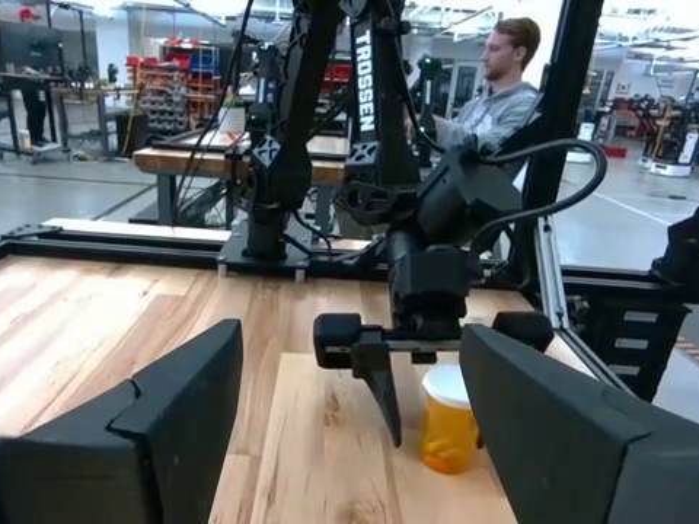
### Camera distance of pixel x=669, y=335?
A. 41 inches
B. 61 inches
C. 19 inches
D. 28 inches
D.

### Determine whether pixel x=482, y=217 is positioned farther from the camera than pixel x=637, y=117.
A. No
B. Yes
A.

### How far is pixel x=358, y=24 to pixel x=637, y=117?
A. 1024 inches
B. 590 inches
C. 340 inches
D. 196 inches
D.

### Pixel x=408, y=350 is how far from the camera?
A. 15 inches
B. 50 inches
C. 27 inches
A.

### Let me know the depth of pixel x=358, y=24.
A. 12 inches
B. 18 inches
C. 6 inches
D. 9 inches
B.

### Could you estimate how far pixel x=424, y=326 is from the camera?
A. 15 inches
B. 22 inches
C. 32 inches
A.

